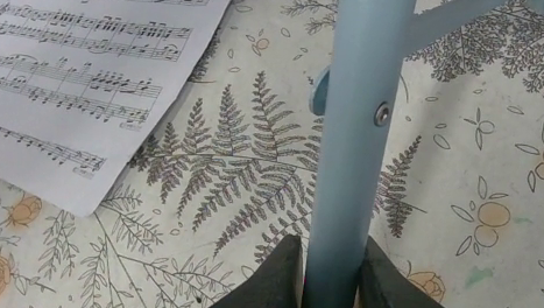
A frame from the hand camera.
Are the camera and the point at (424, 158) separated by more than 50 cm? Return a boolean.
false
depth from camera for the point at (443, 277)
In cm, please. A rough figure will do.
20 cm
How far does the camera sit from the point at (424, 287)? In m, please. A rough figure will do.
0.20 m
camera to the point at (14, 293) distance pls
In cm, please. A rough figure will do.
27 cm
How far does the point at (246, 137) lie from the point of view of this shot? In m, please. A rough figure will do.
0.26 m
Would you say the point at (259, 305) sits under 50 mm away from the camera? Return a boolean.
false
